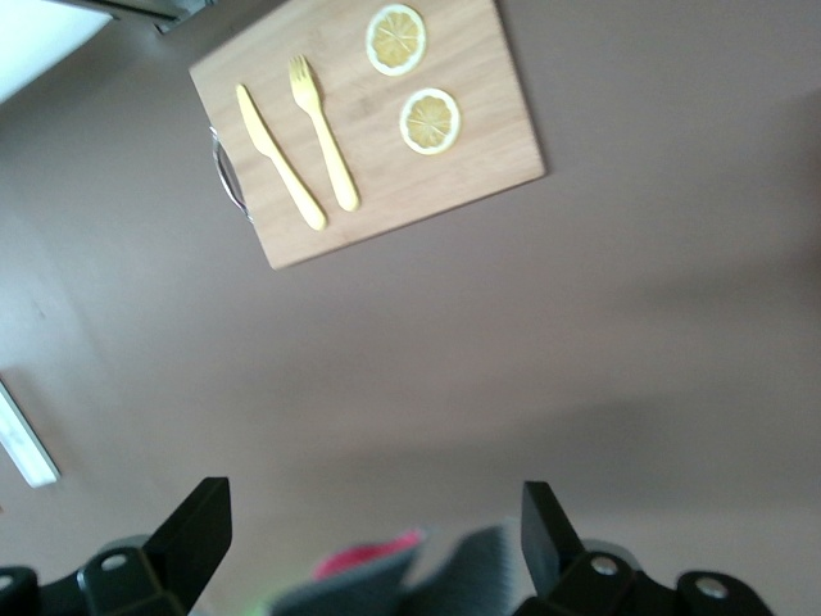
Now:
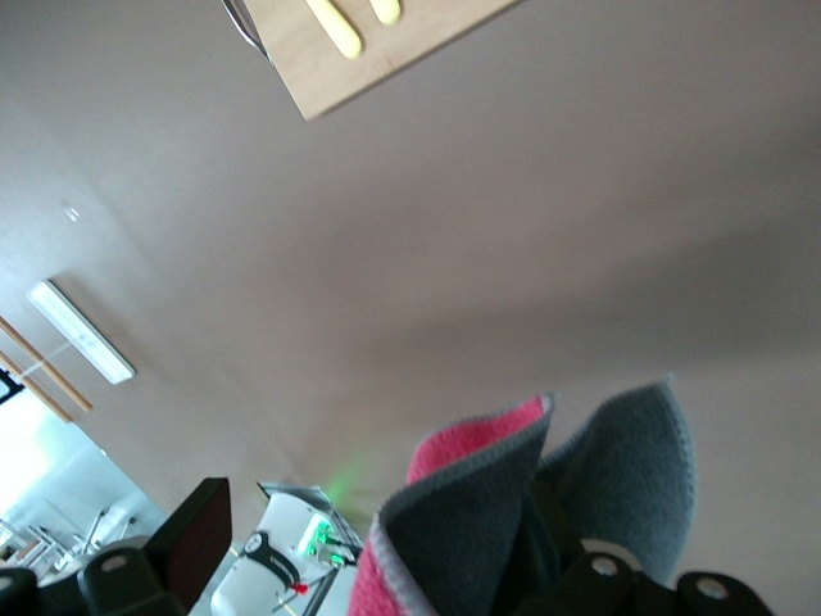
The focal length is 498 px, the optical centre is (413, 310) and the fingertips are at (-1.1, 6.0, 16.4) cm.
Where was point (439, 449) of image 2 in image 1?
[330, 565]
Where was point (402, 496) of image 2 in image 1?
[292, 596]
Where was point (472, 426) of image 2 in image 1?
[361, 549]
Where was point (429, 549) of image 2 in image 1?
out of view
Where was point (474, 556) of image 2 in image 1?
out of view
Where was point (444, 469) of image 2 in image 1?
[328, 579]
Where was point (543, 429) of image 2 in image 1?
[412, 555]
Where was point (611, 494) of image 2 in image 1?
[451, 608]
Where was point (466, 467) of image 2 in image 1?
[346, 580]
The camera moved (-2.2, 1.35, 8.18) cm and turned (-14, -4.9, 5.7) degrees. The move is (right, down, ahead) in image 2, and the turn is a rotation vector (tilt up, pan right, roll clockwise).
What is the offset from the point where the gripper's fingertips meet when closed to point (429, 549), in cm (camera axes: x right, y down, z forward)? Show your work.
Match in image 1: out of view, so can't triangulate
Depth by eye ≈ 15.3 cm
Right of the camera = (x - centre x) * depth / focal length = (429 - 413) * 15.3 / 498 = 0.5 cm
Down from the camera = (y - centre y) * depth / focal length = (549 - 310) * 15.3 / 498 = 7.3 cm
Offset = (right, down, depth) - fingertips = (0.5, 7.3, 15.3) - (-1.1, 6.0, 16.4) = (1.6, 1.3, -1.1) cm
Between the fingers? maybe
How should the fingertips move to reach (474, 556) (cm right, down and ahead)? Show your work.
Match in image 1: out of view, so can't triangulate
Depth by eye ≈ 15.6 cm
Right of the camera = (x - centre x) * depth / focal length = (474 - 413) * 15.6 / 498 = 1.9 cm
Down from the camera = (y - centre y) * depth / focal length = (556 - 310) * 15.6 / 498 = 7.7 cm
Offset = (right, down, depth) - fingertips = (1.9, 7.7, 15.6) - (-1.1, 6.0, 16.4) = (3.0, 1.7, -0.8) cm
Between the fingers? maybe
